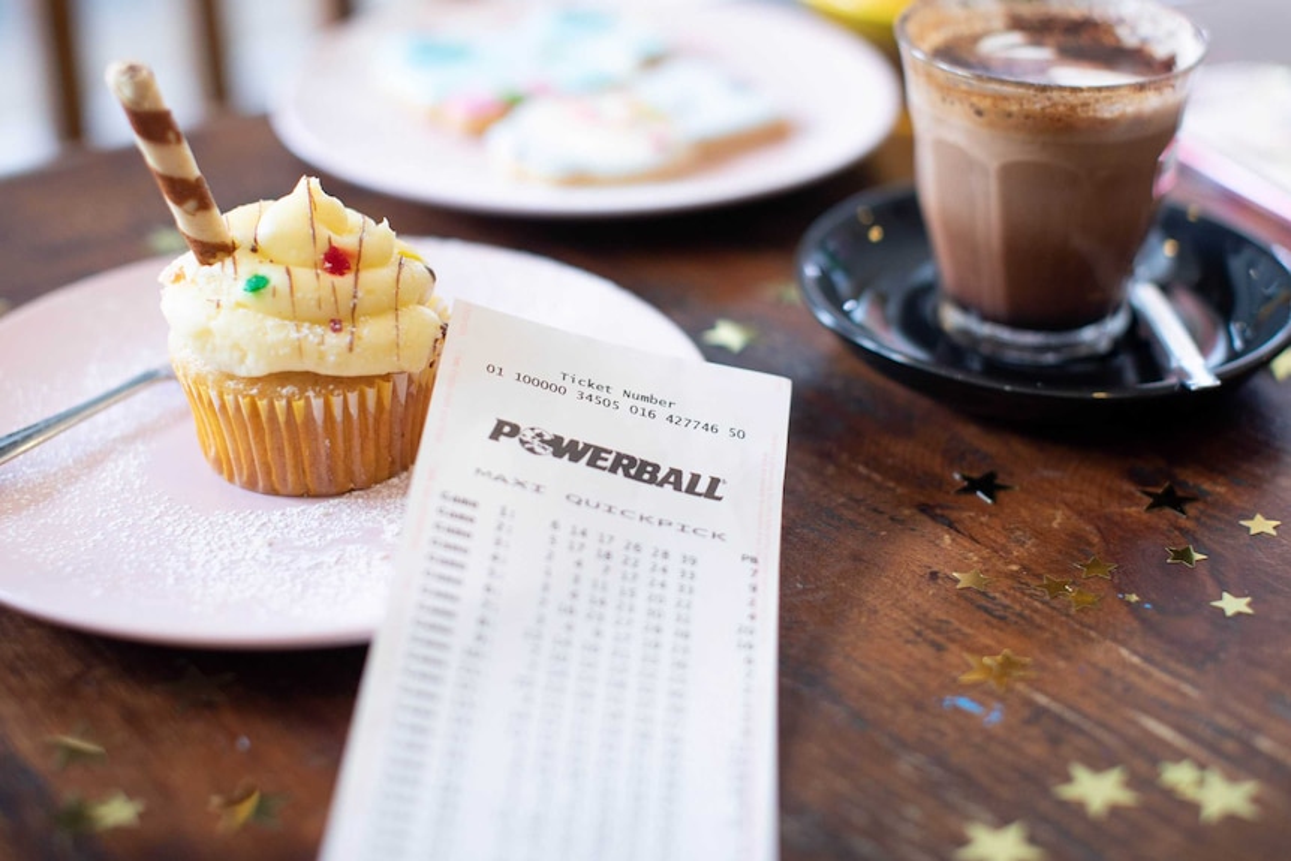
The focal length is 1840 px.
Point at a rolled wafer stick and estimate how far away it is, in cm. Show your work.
Location: (171, 162)
Opposite edges: (122, 63), (220, 259)
Span in pixels = sqrt((220 - 122)**2 + (259 - 63)**2) = 219 px
Actual span ~ 5.2 cm
Distance = focal length * actual span / span in pixels = 1840 * 5.2 / 219 = 43.7 cm
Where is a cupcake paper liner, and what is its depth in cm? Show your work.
Location: (307, 427)
Opposite edges: (196, 427), (421, 427)
Span in pixels = 421 - 196 = 225 px
Actual span ~ 5.6 cm
Distance = focal length * actual span / span in pixels = 1840 * 5.6 / 225 = 45.8 cm
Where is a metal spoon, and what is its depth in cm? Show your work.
Location: (1171, 334)
Opposite edges: (1135, 280), (1207, 388)
Span in pixels = sqrt((1207 - 1135)**2 + (388 - 280)**2) = 130 px
Actual span ~ 3.9 cm
Distance = focal length * actual span / span in pixels = 1840 * 3.9 / 130 = 55.2 cm
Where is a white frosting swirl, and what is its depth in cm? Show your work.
Location: (304, 294)
Opposite edges: (163, 294), (442, 303)
Span in pixels = sqrt((442 - 163)**2 + (303 - 294)**2) = 279 px
Actual span ~ 6.8 cm
Distance = focal length * actual span / span in pixels = 1840 * 6.8 / 279 = 44.8 cm
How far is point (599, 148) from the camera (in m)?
0.662
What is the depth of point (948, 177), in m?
0.535
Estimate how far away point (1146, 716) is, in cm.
41.5
